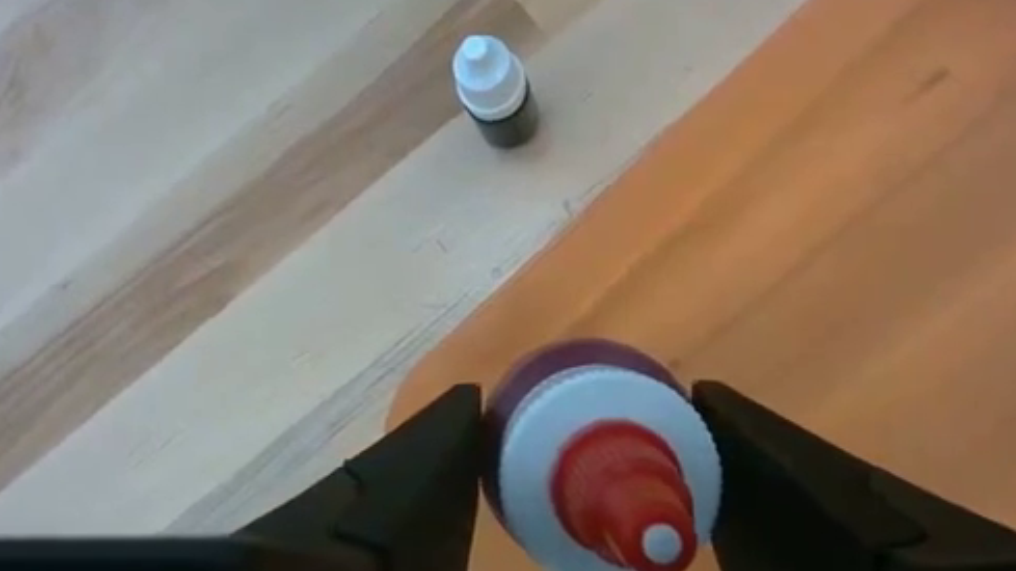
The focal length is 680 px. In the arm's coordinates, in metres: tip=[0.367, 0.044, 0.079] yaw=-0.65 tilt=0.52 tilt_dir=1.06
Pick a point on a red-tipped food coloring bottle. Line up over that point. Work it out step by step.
Red-tipped food coloring bottle: pixel (599, 468)
Where the gripper would land: (592, 417)
Gap right in the image ≈ 0.001 m
Gap up in the image ≈ -0.006 m
Image right, in the arm's axes = (cos(yaw), sin(yaw)) = (cos(-0.65), sin(-0.65)) = (0.796, -0.605)
Image up, in the arm's axes = (-sin(yaw), cos(yaw)) = (0.605, 0.796)
Move = gap right × image right + gap up × image up = 0.001 × (0.796, -0.605) + (-0.006) × (0.605, 0.796) = (-0.003, -0.005) m
Target = tip + move = (0.367, 0.044) + (-0.003, -0.005) = (0.364, 0.039) m
Length of the move = √((-0.003)² + (-0.005)²) = 0.006 m
Lined up already (within 0.02 m)? 0.006 < 0.02, so yes
